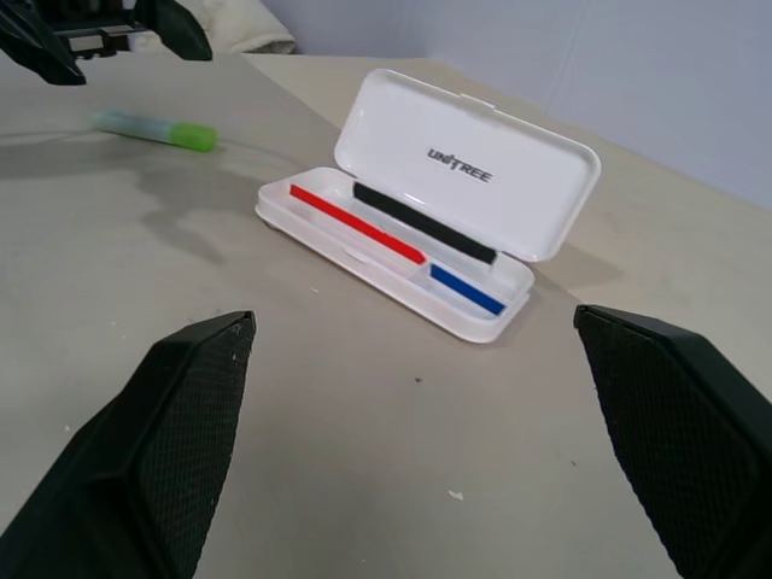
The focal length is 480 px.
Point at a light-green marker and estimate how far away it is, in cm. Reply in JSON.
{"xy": [157, 128], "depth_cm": 42.4}
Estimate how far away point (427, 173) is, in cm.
34.5
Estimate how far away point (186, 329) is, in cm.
8.4
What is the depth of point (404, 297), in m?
0.290
